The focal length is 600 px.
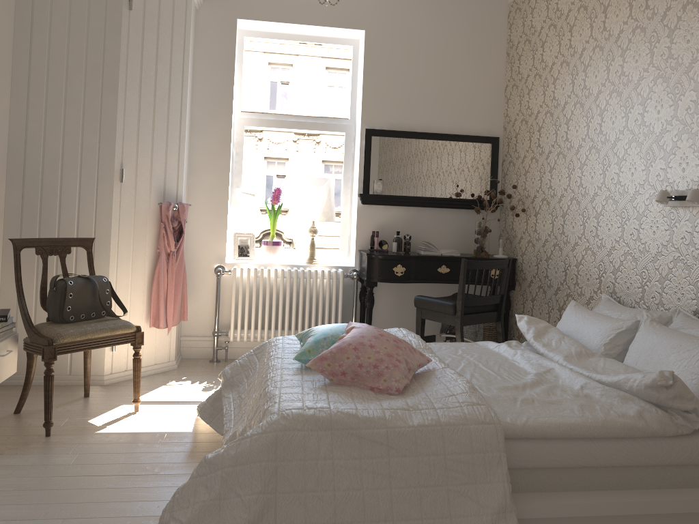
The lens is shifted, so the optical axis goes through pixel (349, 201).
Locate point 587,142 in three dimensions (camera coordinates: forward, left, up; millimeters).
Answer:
(3476, -1373, 337)

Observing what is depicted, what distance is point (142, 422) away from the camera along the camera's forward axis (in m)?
3.03

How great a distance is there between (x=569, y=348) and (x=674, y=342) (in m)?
0.45

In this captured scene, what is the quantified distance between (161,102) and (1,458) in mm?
2208

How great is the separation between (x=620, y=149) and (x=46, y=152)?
3253mm

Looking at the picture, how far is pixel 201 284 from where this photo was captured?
435 centimetres

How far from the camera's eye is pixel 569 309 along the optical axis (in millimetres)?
3029

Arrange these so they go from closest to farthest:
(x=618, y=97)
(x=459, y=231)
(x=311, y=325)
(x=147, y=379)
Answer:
(x=618, y=97) < (x=147, y=379) < (x=311, y=325) < (x=459, y=231)

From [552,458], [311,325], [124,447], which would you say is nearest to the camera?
[552,458]

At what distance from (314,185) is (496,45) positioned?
1809mm

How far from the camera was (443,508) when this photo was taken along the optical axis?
1689mm

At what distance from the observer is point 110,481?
2.38 m

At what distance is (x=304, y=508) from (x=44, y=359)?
5.71 feet

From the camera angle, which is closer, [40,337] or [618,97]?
[40,337]

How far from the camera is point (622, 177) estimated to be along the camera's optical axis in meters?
3.13

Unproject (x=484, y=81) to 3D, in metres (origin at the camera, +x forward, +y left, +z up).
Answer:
(4.68, -1.05, 0.93)

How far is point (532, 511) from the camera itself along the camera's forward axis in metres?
1.76

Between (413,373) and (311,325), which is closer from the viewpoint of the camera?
(413,373)

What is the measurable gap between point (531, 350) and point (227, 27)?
3.05m

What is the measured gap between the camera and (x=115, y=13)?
12.0 feet

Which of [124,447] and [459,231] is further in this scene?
[459,231]

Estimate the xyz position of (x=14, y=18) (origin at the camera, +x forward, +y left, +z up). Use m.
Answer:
(3.57, 1.98, 1.08)

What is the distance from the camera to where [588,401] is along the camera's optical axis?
2085mm
